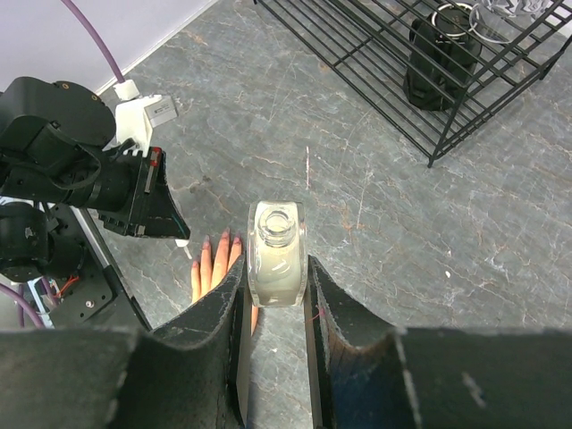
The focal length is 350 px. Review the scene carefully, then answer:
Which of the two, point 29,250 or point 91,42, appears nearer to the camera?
point 29,250

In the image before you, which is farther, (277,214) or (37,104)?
(37,104)

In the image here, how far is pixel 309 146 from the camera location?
51.5 cm

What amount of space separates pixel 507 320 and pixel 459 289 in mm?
59

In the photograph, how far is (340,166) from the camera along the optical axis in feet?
1.626

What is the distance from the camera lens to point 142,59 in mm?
640

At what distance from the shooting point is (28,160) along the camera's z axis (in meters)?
0.275

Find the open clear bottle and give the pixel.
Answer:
(277, 255)

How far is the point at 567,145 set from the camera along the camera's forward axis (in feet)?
1.445

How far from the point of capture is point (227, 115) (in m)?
0.561

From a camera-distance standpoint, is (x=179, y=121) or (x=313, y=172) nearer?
(x=313, y=172)

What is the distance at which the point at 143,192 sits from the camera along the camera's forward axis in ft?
1.208

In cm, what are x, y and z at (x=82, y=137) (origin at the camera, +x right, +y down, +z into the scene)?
(-15.4, -6.0, 26.5)

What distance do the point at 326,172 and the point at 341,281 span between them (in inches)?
6.07

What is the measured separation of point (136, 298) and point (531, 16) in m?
0.568

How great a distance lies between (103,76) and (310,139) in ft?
1.444

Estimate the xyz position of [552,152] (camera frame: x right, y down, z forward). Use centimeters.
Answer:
(34.3, -8.0, 44.2)

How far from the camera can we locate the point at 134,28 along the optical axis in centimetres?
62.9
